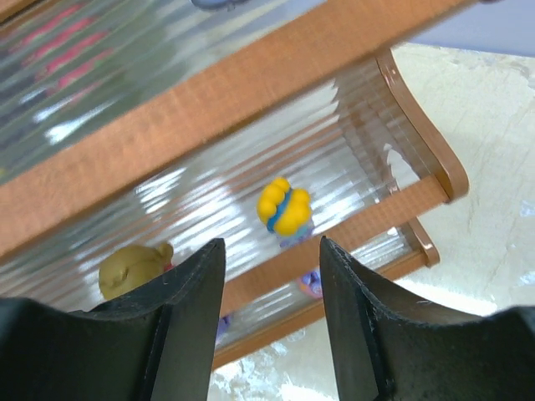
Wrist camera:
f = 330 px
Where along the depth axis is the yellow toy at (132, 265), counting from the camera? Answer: approximately 19 cm
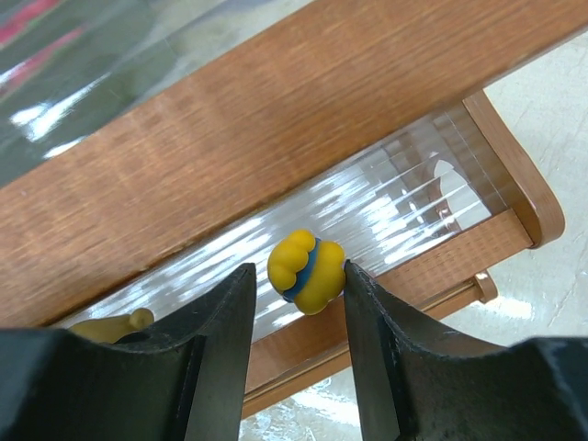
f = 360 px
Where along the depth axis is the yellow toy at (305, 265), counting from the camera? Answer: approximately 13 cm
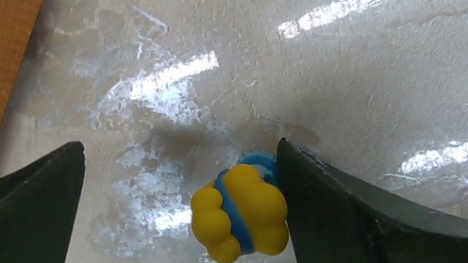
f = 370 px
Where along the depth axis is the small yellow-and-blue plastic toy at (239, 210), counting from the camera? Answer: approximately 11 cm
